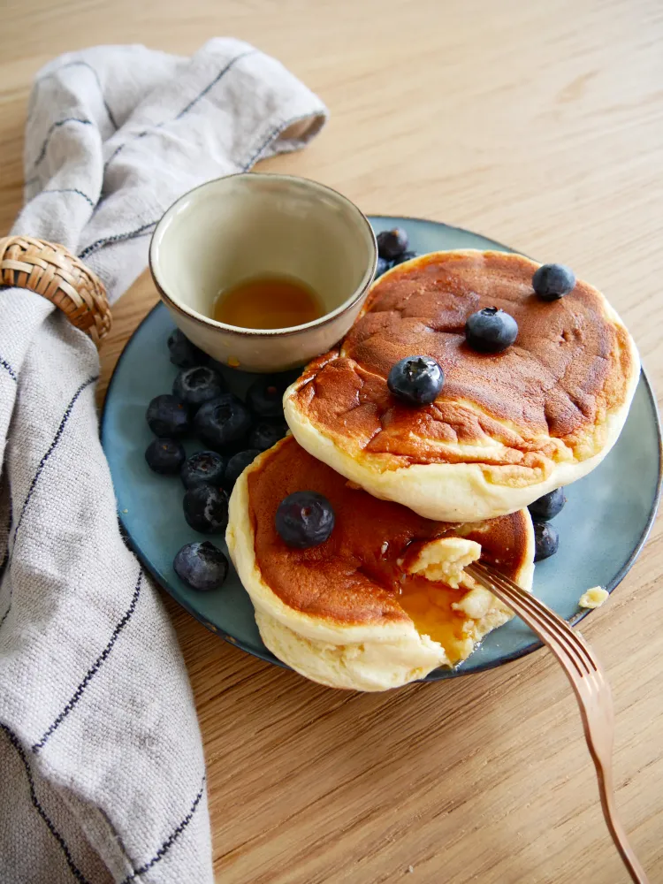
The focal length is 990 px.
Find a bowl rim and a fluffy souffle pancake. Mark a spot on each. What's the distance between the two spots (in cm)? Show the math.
Bowl rim: at (264, 332), depth ≈ 32.4 cm
Fluffy souffle pancake: at (480, 393), depth ≈ 30.9 cm
Gap in the image plane ≈ 7.1 cm
Depth gap = 32.4 − 30.9 = 1.5 cm
Straight-line distance = √(gap in the image plane² + depth gap²) = √(7.1² + 1.5²) = 7.3 cm
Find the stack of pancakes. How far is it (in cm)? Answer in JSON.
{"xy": [424, 469], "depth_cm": 29.1}
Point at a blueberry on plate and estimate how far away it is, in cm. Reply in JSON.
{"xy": [304, 519], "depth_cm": 29.0}
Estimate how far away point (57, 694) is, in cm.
28.4
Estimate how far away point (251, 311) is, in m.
0.38
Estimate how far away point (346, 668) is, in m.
0.29
